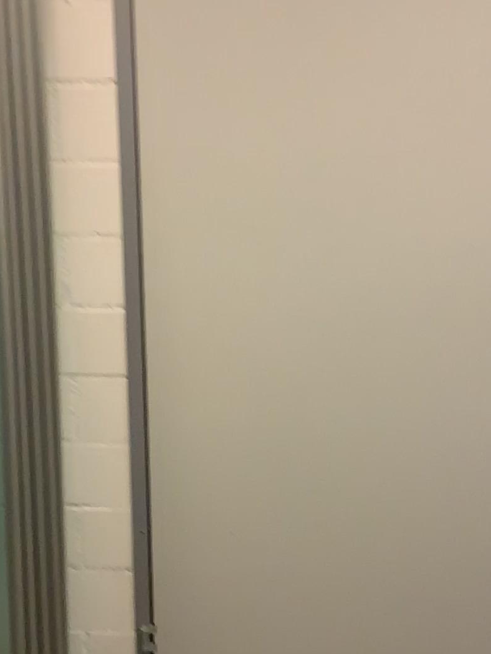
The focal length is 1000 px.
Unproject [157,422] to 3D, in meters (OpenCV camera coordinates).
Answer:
(-0.18, 0.20, 2.07)

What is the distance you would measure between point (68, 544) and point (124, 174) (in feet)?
2.68

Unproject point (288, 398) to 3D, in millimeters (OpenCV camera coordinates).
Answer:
(87, 147, 2033)

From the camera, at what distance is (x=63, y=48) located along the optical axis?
1889 mm

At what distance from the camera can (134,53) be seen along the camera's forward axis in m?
1.88

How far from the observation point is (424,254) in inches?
76.3

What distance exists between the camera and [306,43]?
1.85 meters

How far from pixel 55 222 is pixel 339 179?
0.56 metres

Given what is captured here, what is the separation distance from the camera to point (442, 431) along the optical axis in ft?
6.65

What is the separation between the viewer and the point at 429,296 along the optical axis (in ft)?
6.42

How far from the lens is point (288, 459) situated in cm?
207

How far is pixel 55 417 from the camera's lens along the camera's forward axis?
1.98 meters

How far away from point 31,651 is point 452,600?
2.88ft

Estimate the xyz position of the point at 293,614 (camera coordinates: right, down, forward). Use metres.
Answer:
(0.10, 0.62, 2.16)

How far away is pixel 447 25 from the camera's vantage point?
182 cm
